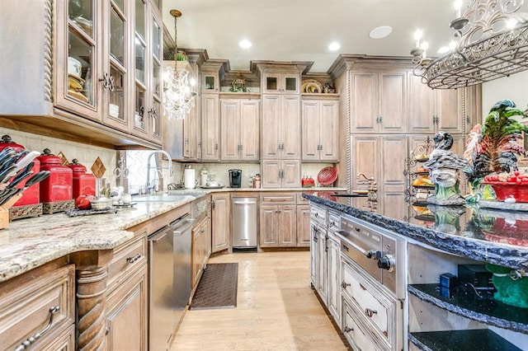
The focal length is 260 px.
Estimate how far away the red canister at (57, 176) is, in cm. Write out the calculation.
Edges: (48, 148), (49, 202)
Real span: about 28.0 cm
Apparent span = sqrt((49 - 48)^2 + (202 - 148)^2) = 54 px
Distance = focal length * real span / apparent span = 260 * 28.0 / 54 = 134.8 cm
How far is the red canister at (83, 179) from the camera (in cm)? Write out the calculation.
Edges: (75, 158), (80, 195)
Real span: about 22.2 cm
Apparent span = sqrt((80 - 75)^2 + (195 - 158)^2) = 37 px
Distance = focal length * real span / apparent span = 260 * 22.2 / 37 = 156.0 cm
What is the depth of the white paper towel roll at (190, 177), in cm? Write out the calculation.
Edges: (189, 166), (189, 189)
Real span: about 36.1 cm
Apparent span = 189 - 166 = 23 px
Distance = focal length * real span / apparent span = 260 * 36.1 / 23 = 408.1 cm
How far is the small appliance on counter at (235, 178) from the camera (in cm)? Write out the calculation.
Edges: (235, 168), (235, 188)
Real span: about 32.0 cm
Apparent span = 188 - 168 = 20 px
Distance = focal length * real span / apparent span = 260 * 32.0 / 20 = 416.0 cm
